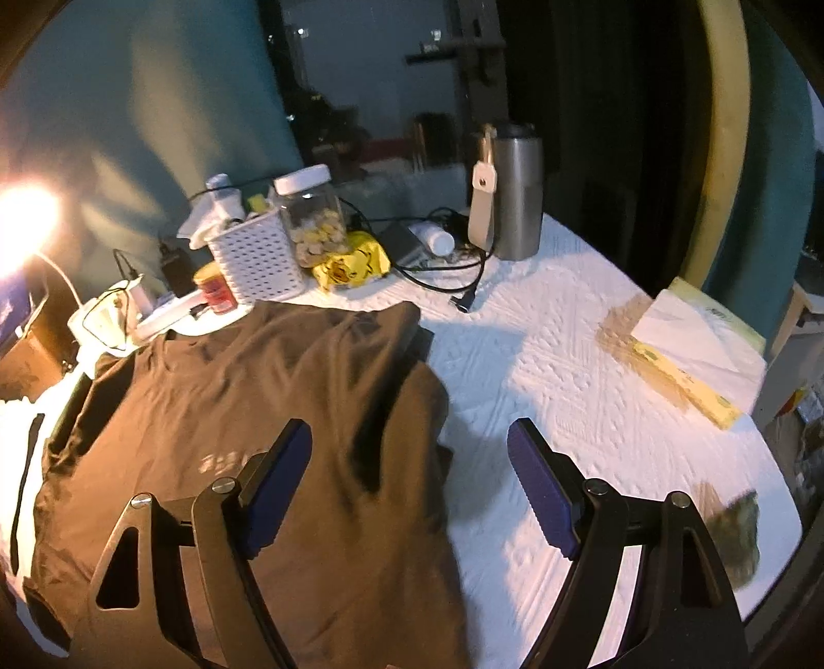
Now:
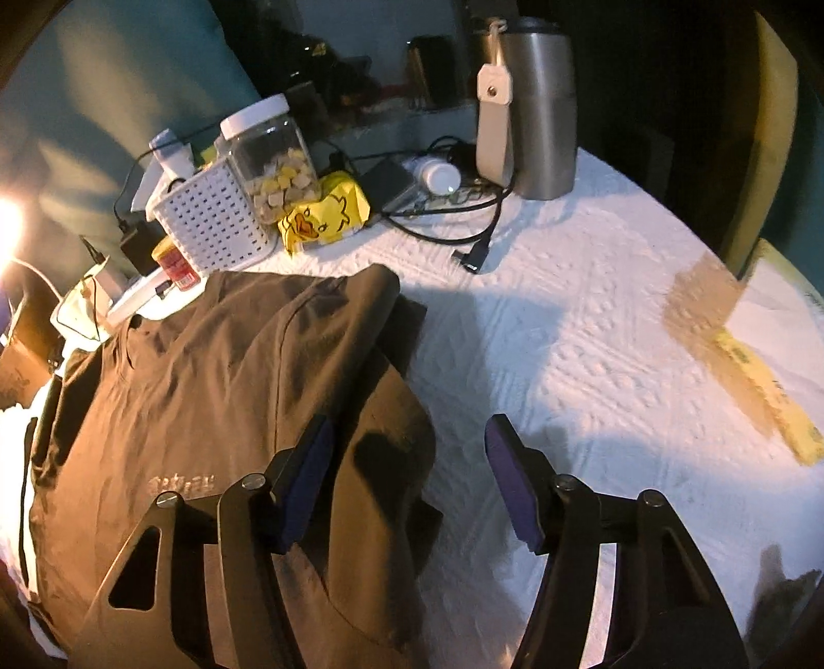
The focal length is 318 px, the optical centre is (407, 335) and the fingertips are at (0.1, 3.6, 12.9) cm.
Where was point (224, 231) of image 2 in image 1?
[268, 268]
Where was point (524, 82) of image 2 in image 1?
[506, 174]
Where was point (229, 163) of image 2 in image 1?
[281, 214]
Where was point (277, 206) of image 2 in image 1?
[316, 254]
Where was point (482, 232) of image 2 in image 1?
[470, 284]
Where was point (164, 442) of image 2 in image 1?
[218, 429]
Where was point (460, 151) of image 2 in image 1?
[454, 221]
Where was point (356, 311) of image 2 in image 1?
[393, 329]
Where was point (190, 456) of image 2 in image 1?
[249, 438]
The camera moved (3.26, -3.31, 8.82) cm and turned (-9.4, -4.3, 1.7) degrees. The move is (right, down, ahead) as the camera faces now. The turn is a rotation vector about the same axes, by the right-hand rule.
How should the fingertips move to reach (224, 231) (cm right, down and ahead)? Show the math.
Match in image 1: (268, 268)
Lens distortion: too large to triangulate
Depth ≈ 26.1 cm
Right of the camera ≈ -17.9 cm
Down from the camera ≈ -10.1 cm
From the fingertips = (right, down, depth) − fingertips = (-17.9, -10.1, 26.1) − (0.1, 3.6, 12.9) = (-18.0, -13.7, 13.2) cm
Is that point where the fingertips would close? no
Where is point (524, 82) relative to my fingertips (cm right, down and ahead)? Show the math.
Match in image 1: (506, 174)
Lens distortion: too large to triangulate
Depth ≈ 16.1 cm
Right of the camera ≈ 8.3 cm
Down from the camera ≈ -18.0 cm
From the fingertips = (right, down, depth) − fingertips = (8.3, -18.0, 16.1) − (0.1, 3.6, 12.9) = (8.2, -21.6, 3.2) cm
Is that point where the fingertips would close? no
